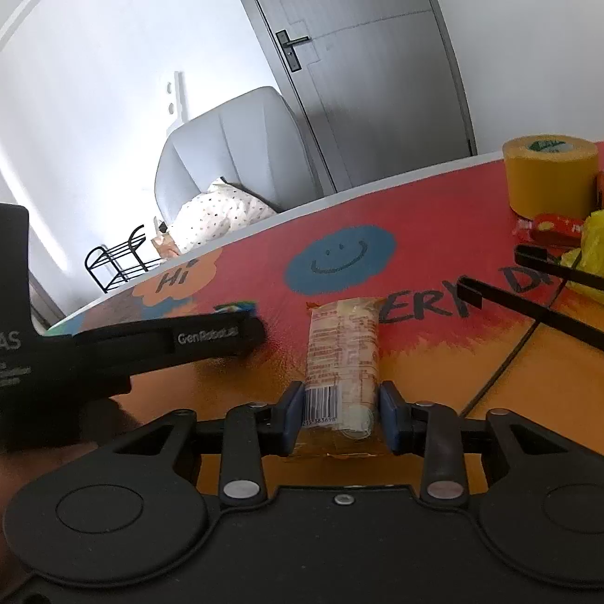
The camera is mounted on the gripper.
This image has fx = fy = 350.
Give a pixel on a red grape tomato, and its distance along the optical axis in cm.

I don't see a red grape tomato.

Where in the image can you see an orange-and-white wrapped snack bar?

(341,352)

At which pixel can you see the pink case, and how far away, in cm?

I can't find the pink case in this picture.

Give a pixel on the yellow tape roll, and its distance along the optical axis in cm.

(551,174), 20.2 centimeters

